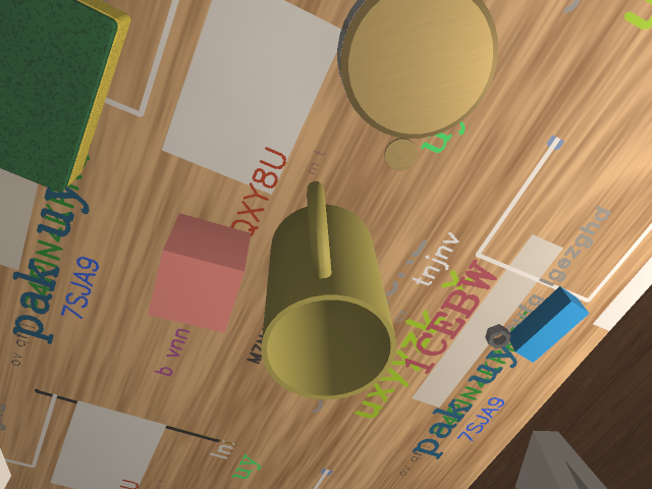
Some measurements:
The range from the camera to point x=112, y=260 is 0.37m.
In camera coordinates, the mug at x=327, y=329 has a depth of 0.35m.
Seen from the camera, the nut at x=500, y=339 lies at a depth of 0.42m.
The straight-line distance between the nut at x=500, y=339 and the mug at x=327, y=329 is 0.15m.
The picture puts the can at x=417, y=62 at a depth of 0.28m.
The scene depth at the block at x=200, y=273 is 0.32m.
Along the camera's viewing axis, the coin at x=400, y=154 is 0.34m out.
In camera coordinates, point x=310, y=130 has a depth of 0.33m.
